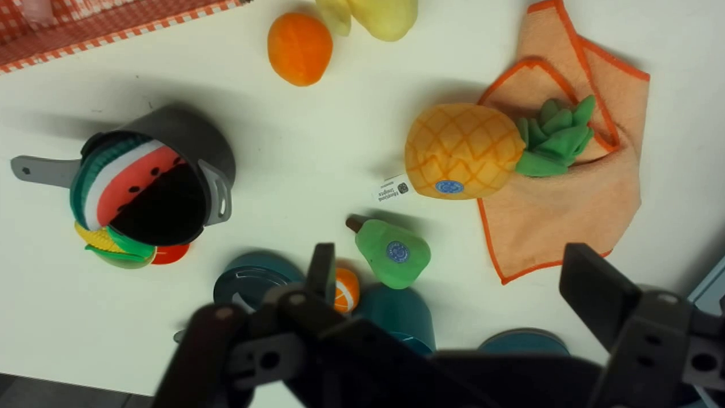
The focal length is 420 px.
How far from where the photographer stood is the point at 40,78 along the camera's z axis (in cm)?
40.7

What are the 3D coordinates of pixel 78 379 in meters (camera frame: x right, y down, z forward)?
(-0.446, 0.276, 0.659)

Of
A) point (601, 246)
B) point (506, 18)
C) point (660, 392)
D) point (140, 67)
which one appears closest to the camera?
point (660, 392)

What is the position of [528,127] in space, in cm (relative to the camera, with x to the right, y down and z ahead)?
(14.5, -6.7, 36.5)

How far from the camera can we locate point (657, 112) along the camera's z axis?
38.2cm

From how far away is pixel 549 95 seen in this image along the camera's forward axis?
36.5cm

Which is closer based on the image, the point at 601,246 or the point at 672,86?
the point at 672,86

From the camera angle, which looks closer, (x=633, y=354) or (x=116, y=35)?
(x=633, y=354)

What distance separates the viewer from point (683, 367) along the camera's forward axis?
0.274 ft

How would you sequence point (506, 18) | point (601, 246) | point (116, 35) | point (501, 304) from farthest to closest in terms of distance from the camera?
point (501, 304), point (601, 246), point (506, 18), point (116, 35)

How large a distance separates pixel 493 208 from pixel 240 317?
14.77 inches

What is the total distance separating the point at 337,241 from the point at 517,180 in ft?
0.68

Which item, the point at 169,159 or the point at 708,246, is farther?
the point at 708,246

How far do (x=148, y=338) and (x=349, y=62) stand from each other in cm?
48.2

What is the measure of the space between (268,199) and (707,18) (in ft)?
1.39

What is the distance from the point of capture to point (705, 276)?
1.558ft

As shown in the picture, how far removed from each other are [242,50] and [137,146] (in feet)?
0.41

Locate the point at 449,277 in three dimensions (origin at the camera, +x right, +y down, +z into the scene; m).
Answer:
(0.105, 0.088, 0.503)

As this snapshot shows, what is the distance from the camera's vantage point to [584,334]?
0.54m

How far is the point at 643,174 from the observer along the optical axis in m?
0.41

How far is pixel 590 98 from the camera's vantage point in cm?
34.2

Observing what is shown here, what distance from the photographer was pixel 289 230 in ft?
1.57

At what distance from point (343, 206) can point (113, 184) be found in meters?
0.22
